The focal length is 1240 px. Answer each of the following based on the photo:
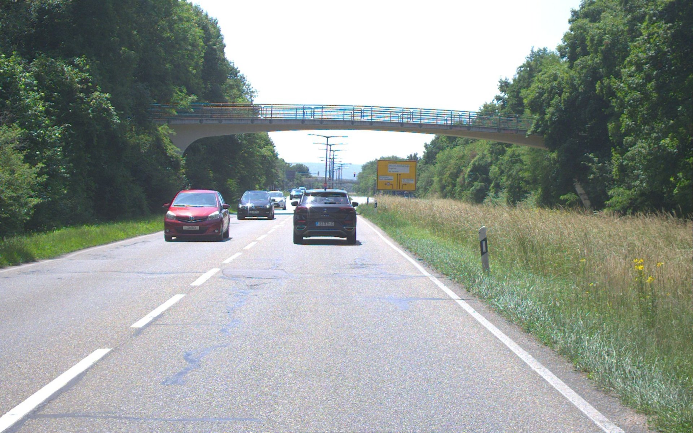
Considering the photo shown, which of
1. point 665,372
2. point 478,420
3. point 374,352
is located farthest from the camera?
point 374,352

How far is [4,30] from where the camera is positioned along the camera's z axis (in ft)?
158

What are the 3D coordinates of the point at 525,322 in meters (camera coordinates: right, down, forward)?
(2.04, 1.23, 13.89)

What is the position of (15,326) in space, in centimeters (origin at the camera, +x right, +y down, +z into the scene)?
(-354, 122, 1329)

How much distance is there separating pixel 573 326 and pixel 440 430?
202 inches

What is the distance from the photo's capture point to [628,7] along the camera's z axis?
70636mm

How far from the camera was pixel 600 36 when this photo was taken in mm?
67908

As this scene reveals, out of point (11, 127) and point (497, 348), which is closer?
point (497, 348)

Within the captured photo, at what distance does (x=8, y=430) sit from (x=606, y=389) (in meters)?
4.38

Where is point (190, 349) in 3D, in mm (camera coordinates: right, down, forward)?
(-1429, 1273, 11523)

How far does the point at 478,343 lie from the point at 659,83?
36723 millimetres

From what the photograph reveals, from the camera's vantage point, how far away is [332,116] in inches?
3148

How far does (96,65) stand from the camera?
49.1 meters

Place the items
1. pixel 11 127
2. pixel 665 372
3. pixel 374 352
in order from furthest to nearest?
pixel 11 127 → pixel 374 352 → pixel 665 372

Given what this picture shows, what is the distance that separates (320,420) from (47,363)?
11.5 feet

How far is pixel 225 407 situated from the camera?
8644 millimetres

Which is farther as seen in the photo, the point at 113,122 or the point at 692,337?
the point at 113,122

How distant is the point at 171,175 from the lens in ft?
227

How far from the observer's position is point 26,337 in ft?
40.8

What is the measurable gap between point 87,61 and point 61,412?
42129 millimetres

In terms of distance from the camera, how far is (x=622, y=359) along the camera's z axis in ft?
33.3

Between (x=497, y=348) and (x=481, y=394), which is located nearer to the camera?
(x=481, y=394)

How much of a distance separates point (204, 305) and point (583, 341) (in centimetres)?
607
